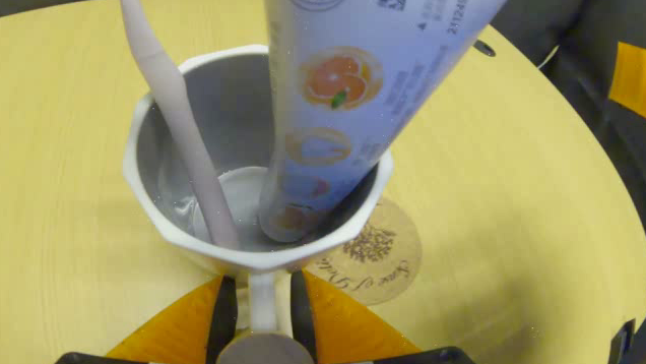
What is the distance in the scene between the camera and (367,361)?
77mm

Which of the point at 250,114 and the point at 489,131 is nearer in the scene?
the point at 250,114

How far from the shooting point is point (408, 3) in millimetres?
44

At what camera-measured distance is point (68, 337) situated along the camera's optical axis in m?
0.129

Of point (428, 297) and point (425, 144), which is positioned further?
point (425, 144)

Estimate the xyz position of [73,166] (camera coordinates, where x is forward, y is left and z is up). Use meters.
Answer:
(0.190, 0.183, 0.008)

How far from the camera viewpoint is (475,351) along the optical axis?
7.91 inches

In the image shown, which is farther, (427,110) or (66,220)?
(427,110)

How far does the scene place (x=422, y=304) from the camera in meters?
0.210

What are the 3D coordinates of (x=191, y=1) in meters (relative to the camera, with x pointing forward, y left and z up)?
(0.360, 0.174, 0.286)

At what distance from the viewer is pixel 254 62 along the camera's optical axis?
109mm

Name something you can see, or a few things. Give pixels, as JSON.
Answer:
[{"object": "white cup", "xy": [172, 217]}]

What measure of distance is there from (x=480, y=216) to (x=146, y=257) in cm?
26.8

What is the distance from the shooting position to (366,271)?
0.211 metres

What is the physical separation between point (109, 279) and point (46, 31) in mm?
375

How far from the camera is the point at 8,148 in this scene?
0.173 m

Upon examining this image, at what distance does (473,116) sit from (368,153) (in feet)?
1.057

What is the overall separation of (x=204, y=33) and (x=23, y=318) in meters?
0.366
